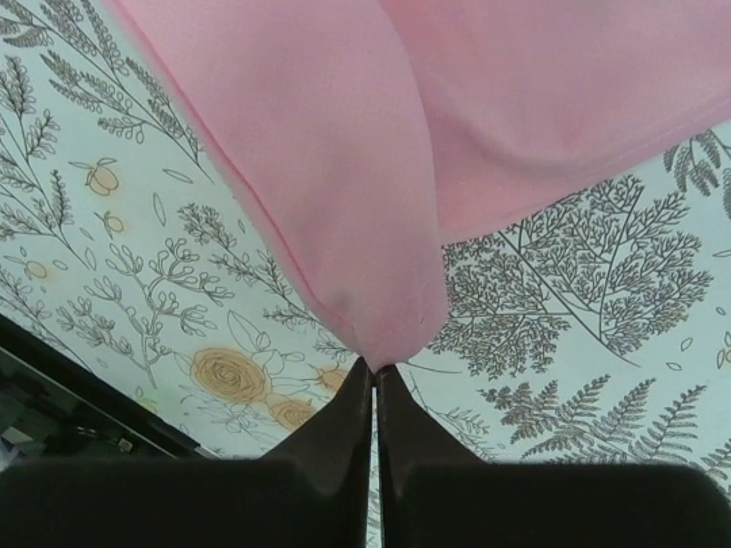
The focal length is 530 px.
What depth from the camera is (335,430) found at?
3.55 inches

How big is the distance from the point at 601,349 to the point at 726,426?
0.236 ft

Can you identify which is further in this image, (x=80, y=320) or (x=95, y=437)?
(x=95, y=437)

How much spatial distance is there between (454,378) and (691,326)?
9.5cm

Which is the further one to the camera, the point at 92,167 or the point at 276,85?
the point at 92,167

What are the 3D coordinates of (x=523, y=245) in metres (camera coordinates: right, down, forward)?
(0.055, -0.010, 0.186)

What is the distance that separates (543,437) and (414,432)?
0.180 metres

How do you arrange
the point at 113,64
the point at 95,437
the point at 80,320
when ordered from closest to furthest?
the point at 113,64 < the point at 80,320 < the point at 95,437

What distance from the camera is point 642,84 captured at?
0.484ft

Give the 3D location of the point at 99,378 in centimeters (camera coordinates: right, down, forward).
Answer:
(-14.5, 5.7, 29.0)

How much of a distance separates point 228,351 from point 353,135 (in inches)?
5.22

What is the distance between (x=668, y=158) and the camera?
0.158 m

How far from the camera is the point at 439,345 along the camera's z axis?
0.222 metres

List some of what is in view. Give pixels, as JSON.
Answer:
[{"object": "pink t-shirt", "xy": [379, 292]}]

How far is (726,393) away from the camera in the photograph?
0.683ft

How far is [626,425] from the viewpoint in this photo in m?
0.230

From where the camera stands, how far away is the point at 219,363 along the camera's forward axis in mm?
254

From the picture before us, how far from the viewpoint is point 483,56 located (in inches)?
5.96
